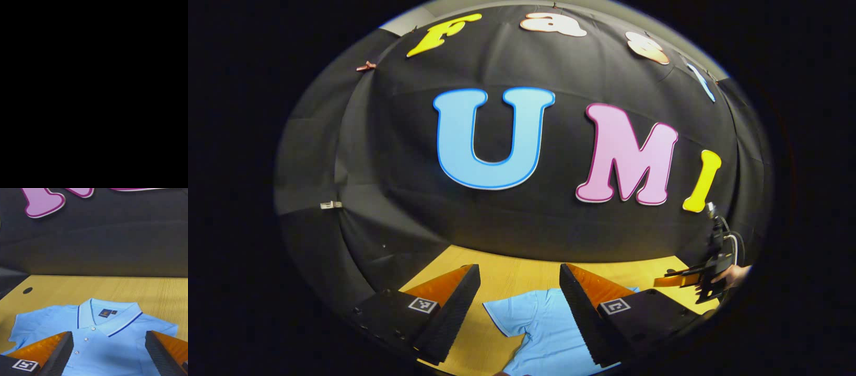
### How far off is the black cloth wall located at <162, 244> from whoever took this picture? In mm, please.
328 mm

### How far off is the spot at <172, 345> from whoever took this picture? In mm, please.
103 mm

### How far off is the spot at <63, 316> from whoever took this picture? In mm, please.
425 mm

### How far off is the spot at <157, 285> from whoever took this picture? In mm, please.
428 mm

### How far off is the spot at <47, 299> from whoever took this picture? In mm, please.
536 mm

### How far off is the spot at <184, 338> from whoever took this picture? In mm, please.
257 mm

### Can you tell how far the spot at <143, 219> is from the camera? In mm, please.
287 mm

### Along the viewing direction, how far away is the spot at <61, 315>? In mm, please.
430 mm

